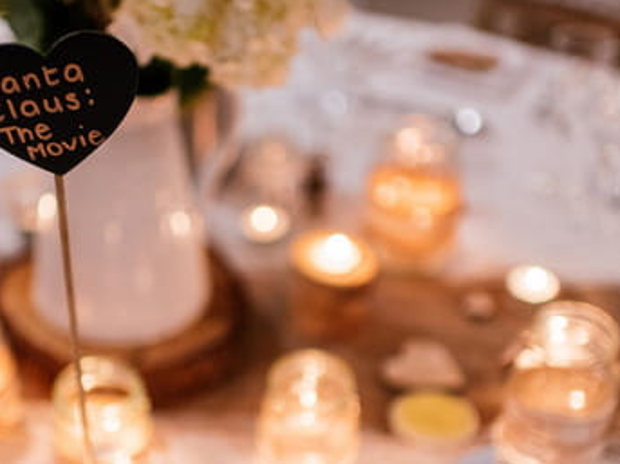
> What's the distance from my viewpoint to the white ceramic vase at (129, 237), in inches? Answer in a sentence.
The camera sees the white ceramic vase at (129, 237) at a depth of 47.3 in.
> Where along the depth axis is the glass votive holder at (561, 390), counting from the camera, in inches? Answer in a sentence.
The estimated depth of the glass votive holder at (561, 390) from the camera is 46.4 in.
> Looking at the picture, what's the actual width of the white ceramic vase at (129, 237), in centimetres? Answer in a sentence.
The real width of the white ceramic vase at (129, 237) is roughly 13.3 cm.
